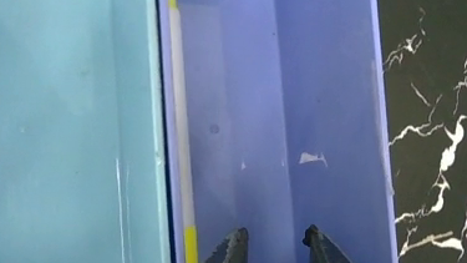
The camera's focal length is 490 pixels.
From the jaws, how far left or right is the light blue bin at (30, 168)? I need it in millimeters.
89 left
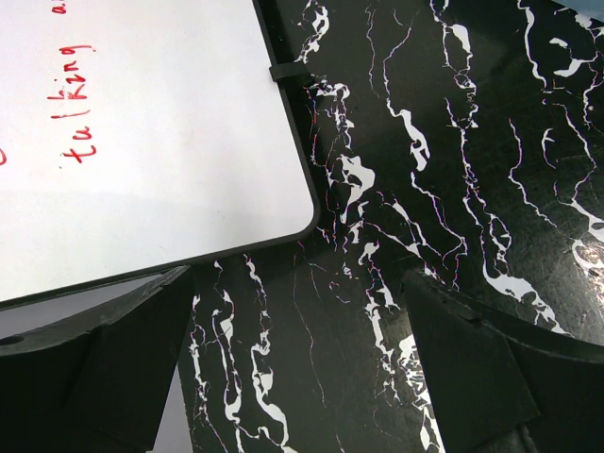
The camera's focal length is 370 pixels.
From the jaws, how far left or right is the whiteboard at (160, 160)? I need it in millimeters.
107 left
